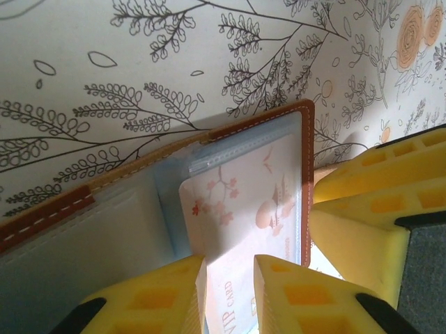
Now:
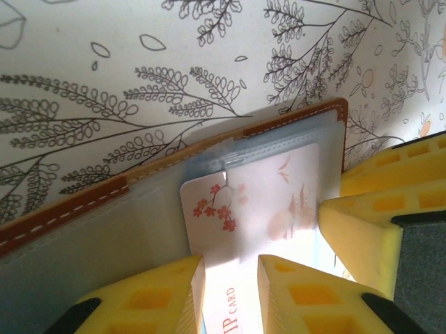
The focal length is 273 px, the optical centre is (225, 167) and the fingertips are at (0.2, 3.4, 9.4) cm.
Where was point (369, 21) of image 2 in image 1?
[325, 35]
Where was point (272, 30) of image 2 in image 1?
[228, 45]
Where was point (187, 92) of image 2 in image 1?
[141, 108]
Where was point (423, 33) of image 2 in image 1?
[377, 45]
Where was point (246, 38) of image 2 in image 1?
[201, 53]
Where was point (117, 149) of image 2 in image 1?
[68, 168]
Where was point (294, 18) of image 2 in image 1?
[250, 33]
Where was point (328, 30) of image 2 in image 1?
[285, 44]
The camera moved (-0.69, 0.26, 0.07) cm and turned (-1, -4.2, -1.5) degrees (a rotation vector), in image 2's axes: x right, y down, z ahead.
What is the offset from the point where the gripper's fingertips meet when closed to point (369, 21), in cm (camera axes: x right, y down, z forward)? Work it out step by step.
Match in image 1: (325, 35)
Lens distortion: small
With the camera's turn undone = (325, 35) rotated by (1, 4.2, 1.5) degrees = (353, 28)
Shift in x = 353 - 369 = -16 px
Pixels from centre = 353 - 225 = 128 px
Depth = (focal length * move right - pixels from centre * move ahead) / shift = (273 * (-0.69) - 128 * 0.07) / (-16) = (-188.37 - 8.96) / (-16) = -197.33 / (-16) = 12.3 cm
Right of the camera ~ 6.6 cm
Down from the camera ~ -6.7 cm
Offset = (right, down, depth) - fingertips = (6.6, -6.7, 12.3) - (0.2, 3.4, 9.4) = (6.4, -10.1, 2.9) cm
Between the fingers? no
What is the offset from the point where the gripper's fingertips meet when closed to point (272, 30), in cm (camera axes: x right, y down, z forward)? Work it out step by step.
Match in image 1: (228, 45)
Lens distortion: small
With the camera's turn undone = (228, 45) rotated by (1, 4.2, 1.5) degrees = (251, 39)
Shift in x = 251 - 272 = -21 px
Pixels from centre = 251 - 225 = 26 px
Depth = (focal length * move right - pixels from centre * move ahead) / shift = (273 * (-0.69) - 26 * 0.07) / (-21) = (-188.37 - 1.82) / (-21) = -190.19 / (-21) = 9.1 cm
Right of the camera = (x - centre x) * depth / focal length = (272 - 225) * 9.1 / 273 = 1.6 cm
Down from the camera = (y - centre y) * depth / focal length = (30 - 167) * 9.1 / 273 = -4.6 cm
Offset = (right, down, depth) - fingertips = (1.6, -4.6, 9.1) - (0.2, 3.4, 9.4) = (1.4, -8.0, -0.3) cm
Between the fingers? no
